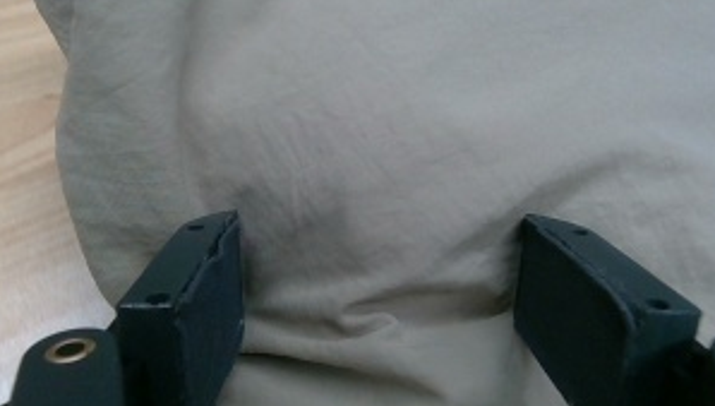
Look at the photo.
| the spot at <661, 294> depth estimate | 7.4 cm. |
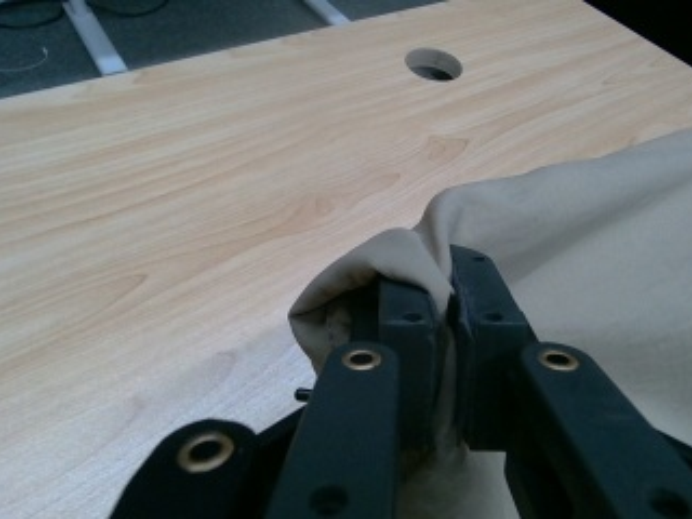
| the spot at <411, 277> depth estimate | 9.3 cm. |
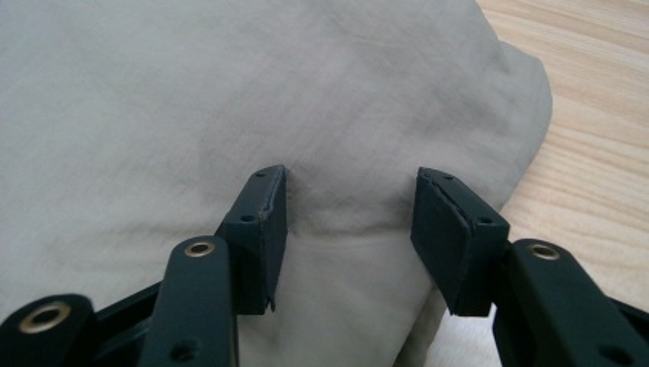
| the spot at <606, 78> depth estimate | 15.7 cm. |
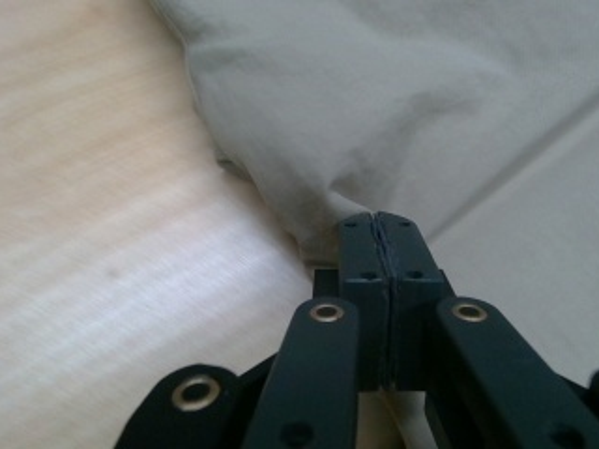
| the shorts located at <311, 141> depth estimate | 10.8 cm. |
